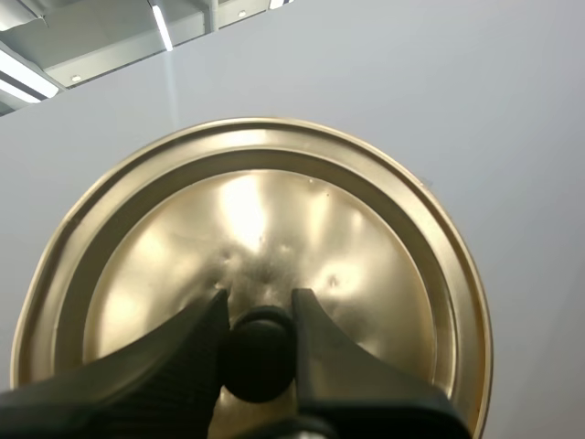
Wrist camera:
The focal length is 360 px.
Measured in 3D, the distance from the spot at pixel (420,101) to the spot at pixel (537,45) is 153 millimetres.
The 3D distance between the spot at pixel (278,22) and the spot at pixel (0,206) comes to 321 millimetres.
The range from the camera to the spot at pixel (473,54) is 386 millimetres.
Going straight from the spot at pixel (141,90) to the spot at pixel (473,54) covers 350 millimetres.
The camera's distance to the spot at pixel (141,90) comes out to 345 millimetres.
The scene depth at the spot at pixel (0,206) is 328 millimetres.
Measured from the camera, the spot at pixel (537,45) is 394 millimetres away.
